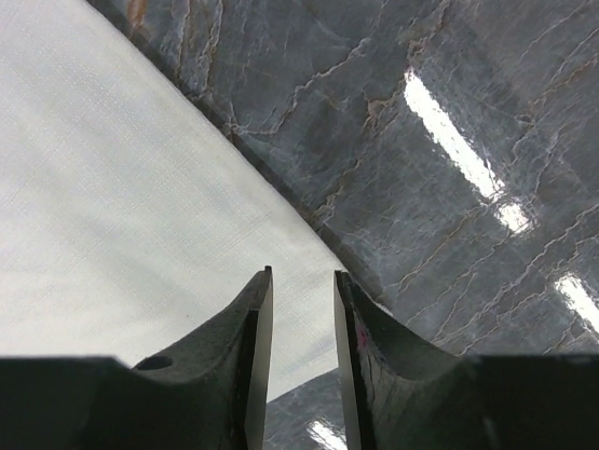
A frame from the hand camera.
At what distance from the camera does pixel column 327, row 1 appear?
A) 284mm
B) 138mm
B)
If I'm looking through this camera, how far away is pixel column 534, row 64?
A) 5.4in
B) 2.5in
A)
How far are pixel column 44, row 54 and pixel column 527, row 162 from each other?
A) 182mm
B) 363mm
A)
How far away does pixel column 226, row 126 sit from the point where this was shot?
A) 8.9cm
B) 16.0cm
B)
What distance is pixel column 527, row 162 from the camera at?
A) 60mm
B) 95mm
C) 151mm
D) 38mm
C)
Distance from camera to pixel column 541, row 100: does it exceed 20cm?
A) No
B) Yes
A)
